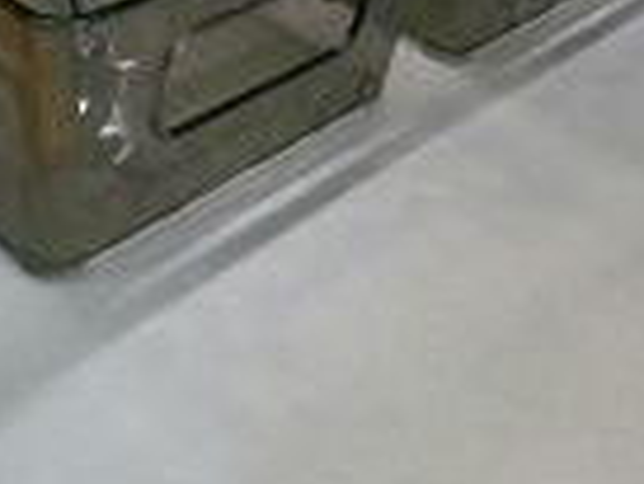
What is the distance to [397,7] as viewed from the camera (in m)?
0.323

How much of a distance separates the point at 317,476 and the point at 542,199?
137 mm

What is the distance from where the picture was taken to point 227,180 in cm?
30.3

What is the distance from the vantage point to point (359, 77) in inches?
13.05

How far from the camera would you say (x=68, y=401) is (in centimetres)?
23.4

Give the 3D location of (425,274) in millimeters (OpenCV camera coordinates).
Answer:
(28, 10, 293)

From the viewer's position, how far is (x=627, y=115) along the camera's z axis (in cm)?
37.8

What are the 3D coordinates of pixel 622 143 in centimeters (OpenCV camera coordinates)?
(10.1, -3.3, 36.3)

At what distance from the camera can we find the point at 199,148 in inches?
11.01

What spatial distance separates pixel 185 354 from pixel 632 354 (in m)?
0.122

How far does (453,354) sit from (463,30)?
0.147m

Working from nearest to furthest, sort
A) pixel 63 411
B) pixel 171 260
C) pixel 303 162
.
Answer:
pixel 63 411 < pixel 171 260 < pixel 303 162

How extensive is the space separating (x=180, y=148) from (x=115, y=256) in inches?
1.34

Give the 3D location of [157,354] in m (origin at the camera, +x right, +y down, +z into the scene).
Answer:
(-0.041, 0.028, 0.251)

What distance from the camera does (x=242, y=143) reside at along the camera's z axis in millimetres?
296

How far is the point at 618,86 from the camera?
391 mm

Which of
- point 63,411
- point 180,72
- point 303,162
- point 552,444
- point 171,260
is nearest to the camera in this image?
point 63,411

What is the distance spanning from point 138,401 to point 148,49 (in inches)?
3.25

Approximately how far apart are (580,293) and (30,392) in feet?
0.518

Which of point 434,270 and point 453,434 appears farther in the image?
point 434,270

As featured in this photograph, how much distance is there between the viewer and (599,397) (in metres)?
0.270

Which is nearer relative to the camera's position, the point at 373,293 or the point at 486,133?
the point at 373,293

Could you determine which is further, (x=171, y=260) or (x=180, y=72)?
(x=180, y=72)
